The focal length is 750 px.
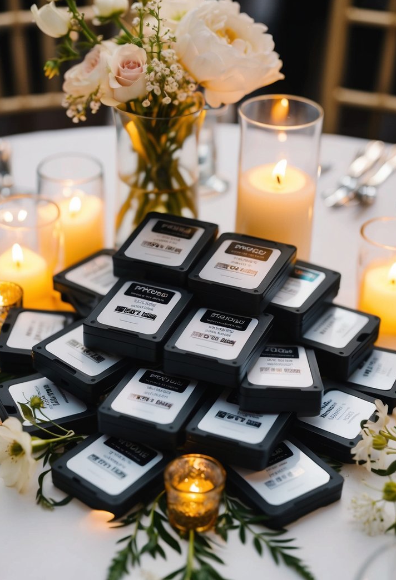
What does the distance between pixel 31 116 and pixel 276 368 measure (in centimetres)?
267

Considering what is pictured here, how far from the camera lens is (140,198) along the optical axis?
1205mm

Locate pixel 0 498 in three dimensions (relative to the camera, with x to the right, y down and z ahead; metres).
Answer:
(-0.23, 0.25, 0.89)

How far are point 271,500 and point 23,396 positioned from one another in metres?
0.35

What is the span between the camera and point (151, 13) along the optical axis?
3.36 ft

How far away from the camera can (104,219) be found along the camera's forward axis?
1412mm

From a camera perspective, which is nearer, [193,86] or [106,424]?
[106,424]

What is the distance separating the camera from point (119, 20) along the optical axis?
3.66 feet

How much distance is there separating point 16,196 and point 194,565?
0.68 meters

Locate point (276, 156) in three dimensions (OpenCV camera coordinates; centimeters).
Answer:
(13, -22, 124)

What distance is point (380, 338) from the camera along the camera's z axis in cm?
118

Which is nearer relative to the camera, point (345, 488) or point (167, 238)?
point (345, 488)

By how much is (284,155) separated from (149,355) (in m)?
0.47

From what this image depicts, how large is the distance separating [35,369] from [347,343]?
0.43 m

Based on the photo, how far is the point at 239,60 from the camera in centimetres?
105

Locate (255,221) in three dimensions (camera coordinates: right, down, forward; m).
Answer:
(0.09, -0.11, 1.19)

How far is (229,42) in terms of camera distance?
1106 millimetres

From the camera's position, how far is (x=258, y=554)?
82cm

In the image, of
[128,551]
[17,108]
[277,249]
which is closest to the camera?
[128,551]

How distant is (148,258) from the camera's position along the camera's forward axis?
106 centimetres

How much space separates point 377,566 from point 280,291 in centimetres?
51

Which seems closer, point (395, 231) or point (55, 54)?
point (395, 231)

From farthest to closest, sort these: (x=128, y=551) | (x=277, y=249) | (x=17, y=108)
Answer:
(x=17, y=108)
(x=277, y=249)
(x=128, y=551)
